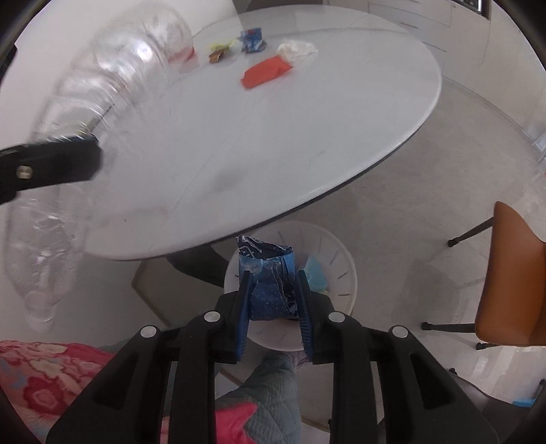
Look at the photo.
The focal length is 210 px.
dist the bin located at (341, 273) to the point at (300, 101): 33 centimetres
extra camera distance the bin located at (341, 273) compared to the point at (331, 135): 22 centimetres
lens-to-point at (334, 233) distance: 91 centimetres
